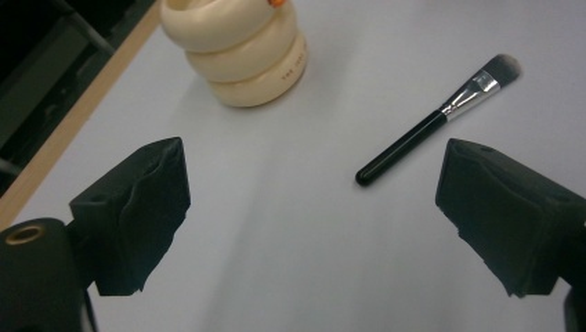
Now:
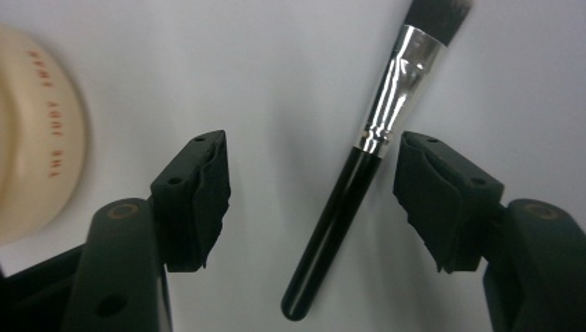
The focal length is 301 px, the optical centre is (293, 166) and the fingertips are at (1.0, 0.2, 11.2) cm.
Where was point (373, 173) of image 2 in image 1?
[437, 127]
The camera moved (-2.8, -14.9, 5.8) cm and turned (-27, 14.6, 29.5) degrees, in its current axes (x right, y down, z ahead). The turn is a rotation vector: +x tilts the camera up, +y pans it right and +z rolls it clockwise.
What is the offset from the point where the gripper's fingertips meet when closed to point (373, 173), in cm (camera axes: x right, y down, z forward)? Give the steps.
Match in image 1: (437, 127)
Lens distortion: small
Corrected for the turn = (437, 127) rotated by (27, -14.6, -29.5) degrees = (294, -87)
Shift in y = -87 − 173 = -260 px
Pixels from centre = -87 − 166 = -253 px
Depth = (focal length × move down − pixels from centre × move ahead) / shift = (301 × (-14.9) − (-253) × 5.8) / (-260) = (-4484.9 − (-1467.4)) / (-260) = -3017.5 / (-260) = 11.6 cm
Right of the camera = (x − centre x) × depth / focal length = (373 − 293) × 11.6 / 301 = 3.1 cm
Down from the camera = (y − centre y) × depth / focal length = (173 − 166) × 11.6 / 301 = 0.3 cm
From the fingertips = (right, down, depth) − fingertips = (3.1, 0.3, 11.6) − (1.0, 0.2, 11.2) = (2.1, 0.1, 0.4) cm
Is that point where the fingertips would close? maybe
